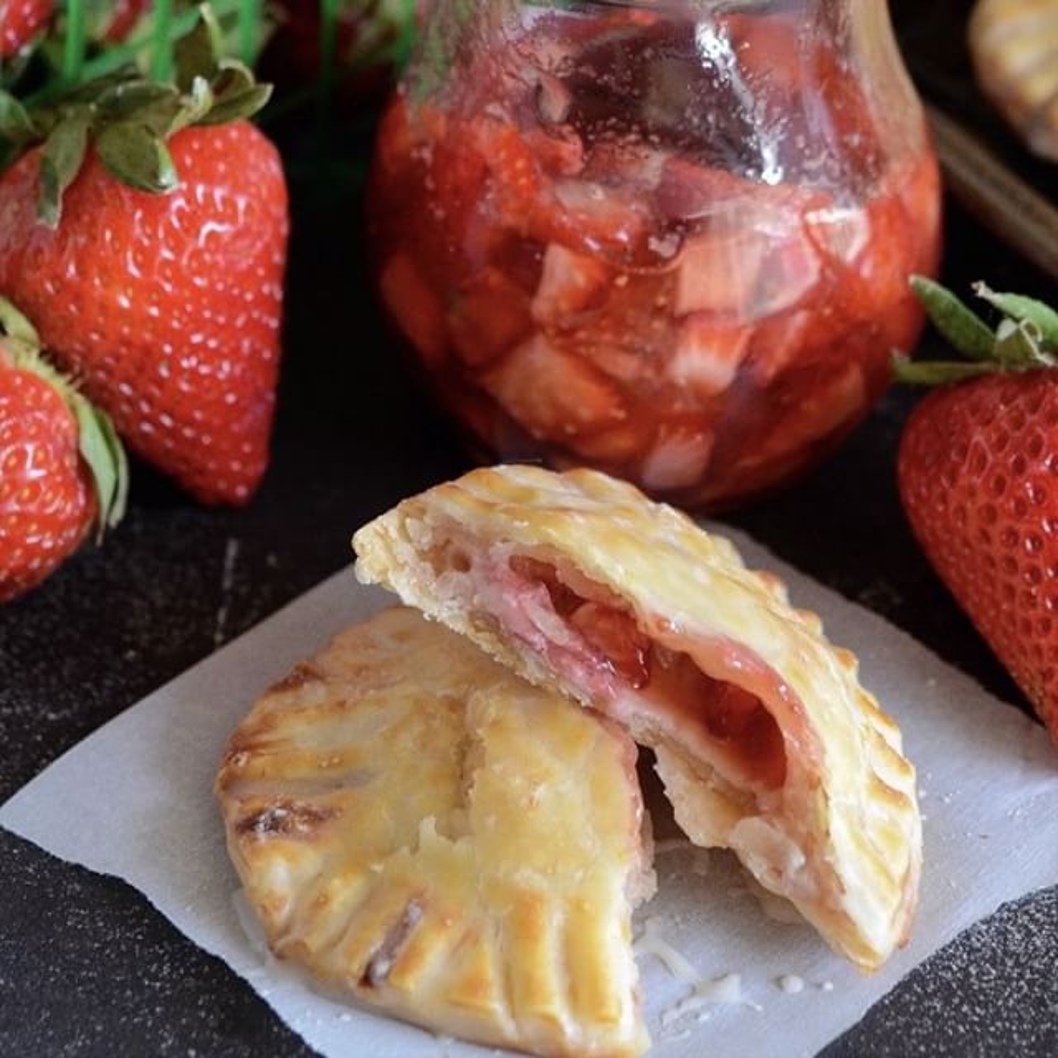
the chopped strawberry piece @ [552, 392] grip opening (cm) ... 1.2
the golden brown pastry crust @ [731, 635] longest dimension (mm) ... 71
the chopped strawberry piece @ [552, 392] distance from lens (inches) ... 15.0
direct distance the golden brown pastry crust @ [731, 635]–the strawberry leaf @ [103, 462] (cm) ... 9.5
